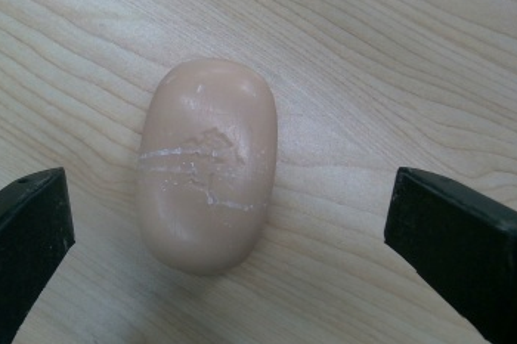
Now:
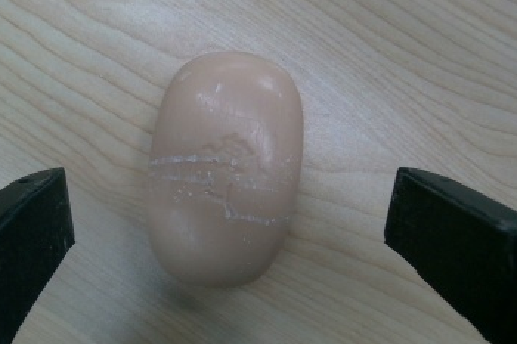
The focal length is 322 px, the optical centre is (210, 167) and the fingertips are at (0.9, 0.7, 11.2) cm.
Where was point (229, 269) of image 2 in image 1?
[213, 253]
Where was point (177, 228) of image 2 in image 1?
[165, 215]
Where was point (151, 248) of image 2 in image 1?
[141, 240]
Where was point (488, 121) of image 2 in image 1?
[443, 118]
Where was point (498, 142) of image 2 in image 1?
[453, 137]
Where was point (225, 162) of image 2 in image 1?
[207, 154]
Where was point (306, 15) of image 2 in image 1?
[278, 28]
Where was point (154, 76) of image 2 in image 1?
[143, 82]
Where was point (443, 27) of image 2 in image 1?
[398, 37]
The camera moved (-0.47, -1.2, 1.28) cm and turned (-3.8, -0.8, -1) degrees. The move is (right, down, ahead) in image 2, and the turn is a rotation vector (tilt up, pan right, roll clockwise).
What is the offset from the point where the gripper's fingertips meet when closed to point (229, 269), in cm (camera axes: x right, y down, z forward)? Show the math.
Match in image 1: (213, 253)
Lens distortion: small
Corrected for the turn = (213, 253) rotated by (3.8, 0.8, 1) degrees = (216, 231)
Disparity in y = 231 - 269 = -38 px
Pixels from centre = 231 - 167 = 64 px
Depth = (focal length * move down - pixels from centre * move ahead) / disparity = (322 * (-1.2) - 64 * 1.28) / (-38) = (-386.4 - 81.92) / (-38) = -468.32 / (-38) = 12.3 cm
Right of the camera = (x - centre x) * depth / focal length = (229 - 210) * 12.3 / 322 = 0.7 cm
Down from the camera = (y - centre y) * depth / focal length = (269 - 167) * 12.3 / 322 = 3.9 cm
Offset = (right, down, depth) - fingertips = (0.7, 3.9, 12.3) - (0.9, 0.7, 11.2) = (-0.2, 3.2, 1.1) cm
Would the fingertips close on that exact spot? no
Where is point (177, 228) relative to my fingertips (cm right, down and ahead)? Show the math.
Match in image 1: (165, 215)
Lens distortion: small
Corrected for the turn = (165, 215) rotated by (3.8, 0.8, 1) degrees = (169, 193)
Disparity in y = 193 - 228 = -35 px
Pixels from centre = 193 - 167 = 26 px
Depth = (focal length * move down - pixels from centre * move ahead) / disparity = (322 * (-1.2) - 26 * 1.28) / (-35) = (-386.4 - 33.28) / (-35) = -419.68 / (-35) = 12.0 cm
Right of the camera = (x - centre x) * depth / focal length = (177 - 210) * 12.0 / 322 = -1.2 cm
Down from the camera = (y - centre y) * depth / focal length = (228 - 167) * 12.0 / 322 = 2.3 cm
Offset = (right, down, depth) - fingertips = (-1.2, 2.3, 12.0) - (0.9, 0.7, 11.2) = (-2.1, 1.6, 0.8) cm
Would the fingertips close on that exact spot? maybe
